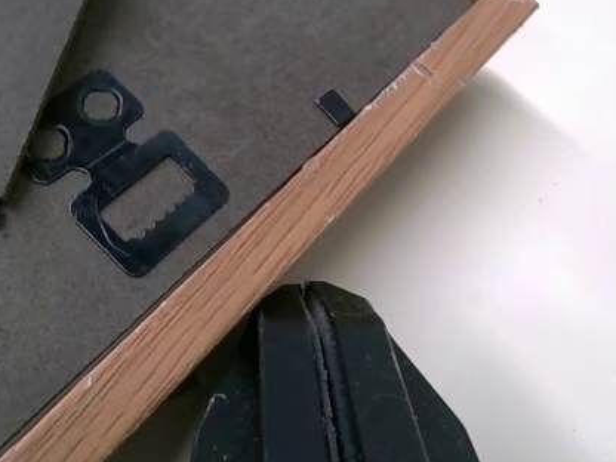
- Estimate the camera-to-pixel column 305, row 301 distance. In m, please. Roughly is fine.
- Somewhere near 0.08 m.
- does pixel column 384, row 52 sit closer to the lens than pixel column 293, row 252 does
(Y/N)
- N.
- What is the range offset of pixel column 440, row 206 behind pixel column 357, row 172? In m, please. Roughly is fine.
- Close to 0.03 m.
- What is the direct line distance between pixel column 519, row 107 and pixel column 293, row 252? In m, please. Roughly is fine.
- About 0.09 m, straight-line.
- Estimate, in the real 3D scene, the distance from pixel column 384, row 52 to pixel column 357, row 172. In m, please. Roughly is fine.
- About 0.03 m apart.
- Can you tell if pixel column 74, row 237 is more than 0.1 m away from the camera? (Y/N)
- N.
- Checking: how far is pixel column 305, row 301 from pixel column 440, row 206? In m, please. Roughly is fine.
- It comes to 0.06 m.
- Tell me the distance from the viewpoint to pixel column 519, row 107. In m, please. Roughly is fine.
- Roughly 0.15 m from the viewpoint.
